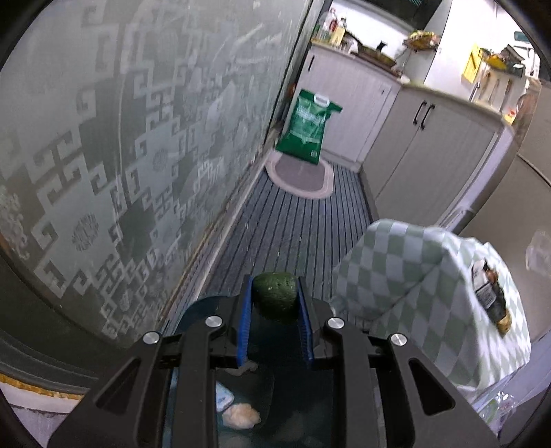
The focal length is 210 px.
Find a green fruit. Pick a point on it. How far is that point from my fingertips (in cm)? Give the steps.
Where the fingertips would meet: pixel (273, 283), depth ≈ 13.1 cm
Green fruit: pixel (274, 289), depth ≈ 10.5 cm
Ahead = object depth − fingertip depth = 10.5 − 13.1 = -2.6 cm
Right of the fingertips ≈ 0.1 cm
Down from the fingertips ≈ -0.3 cm
Straight-line distance = √(ahead² + right² + down²) = √((-2.6)² + 0.1² + (-0.3)²) = 2.6 cm
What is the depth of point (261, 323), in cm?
30.1
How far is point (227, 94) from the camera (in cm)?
28.4
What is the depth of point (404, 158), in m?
0.795
